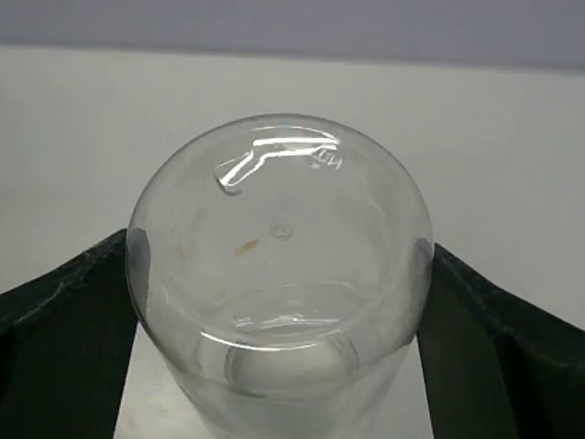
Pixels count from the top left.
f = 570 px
Point (17, 272) and point (101, 320): distance?
[a] 24.2 cm
[b] 52.9 cm
[c] 252.5 cm
[d] 115.6 cm
b
Report the depth value at point (26, 215).
[a] 88.8 cm
[b] 60.9 cm
b
Distance of point (581, 349) relative to point (556, 336)?
0.6 cm
distance from camera to point (420, 82)?
[a] 45.0 cm
[b] 28.0 cm
[c] 116.2 cm
[d] 72.3 cm
d
nearer the camera? point (427, 25) or point (101, 320)
[a] point (427, 25)
[b] point (101, 320)
b
Determine whether point (17, 272) is positioned at a distance of less than 37 cm from the camera.
[a] Yes
[b] No
b
Depth reading at point (581, 349)?
[a] 7.6 cm
[b] 5.3 cm
a
